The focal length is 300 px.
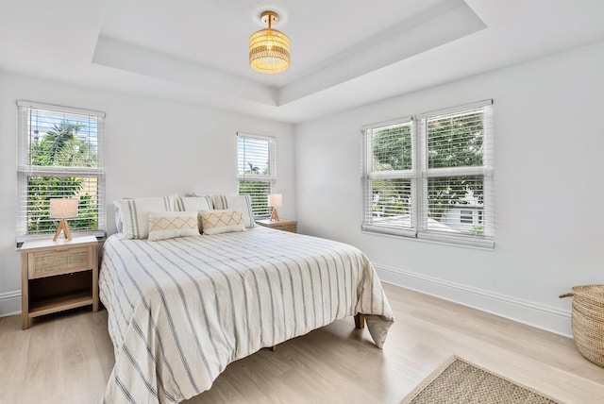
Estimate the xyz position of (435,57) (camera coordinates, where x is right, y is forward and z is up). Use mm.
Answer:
(1138, 2516, 1235)

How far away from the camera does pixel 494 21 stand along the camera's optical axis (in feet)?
6.57

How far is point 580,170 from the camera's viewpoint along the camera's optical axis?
7.66 feet

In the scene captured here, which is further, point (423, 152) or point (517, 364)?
point (423, 152)

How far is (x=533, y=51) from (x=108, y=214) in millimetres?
4365

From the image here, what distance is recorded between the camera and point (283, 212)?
4918 mm

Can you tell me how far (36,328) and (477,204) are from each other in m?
4.13

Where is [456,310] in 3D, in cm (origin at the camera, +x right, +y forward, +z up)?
(150, 287, -105)

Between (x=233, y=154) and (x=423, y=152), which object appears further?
(x=233, y=154)

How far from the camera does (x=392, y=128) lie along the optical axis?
3.66 meters

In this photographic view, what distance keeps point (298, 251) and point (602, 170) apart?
239 cm

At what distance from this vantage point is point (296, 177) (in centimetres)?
504

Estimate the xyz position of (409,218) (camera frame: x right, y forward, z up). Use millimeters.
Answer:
(1270, 3498, -196)

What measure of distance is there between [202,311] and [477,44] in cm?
272

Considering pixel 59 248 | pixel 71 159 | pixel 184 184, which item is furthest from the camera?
pixel 184 184

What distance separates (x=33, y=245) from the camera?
8.42ft

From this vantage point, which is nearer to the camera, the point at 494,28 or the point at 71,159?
the point at 494,28

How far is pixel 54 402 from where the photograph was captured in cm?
162

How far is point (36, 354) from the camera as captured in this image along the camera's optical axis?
210 cm

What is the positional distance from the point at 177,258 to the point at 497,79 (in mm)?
3167

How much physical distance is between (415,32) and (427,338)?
8.18 ft

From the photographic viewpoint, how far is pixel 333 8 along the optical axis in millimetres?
2266

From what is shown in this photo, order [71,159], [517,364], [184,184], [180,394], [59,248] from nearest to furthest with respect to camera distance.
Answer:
[180,394] < [517,364] < [59,248] < [71,159] < [184,184]
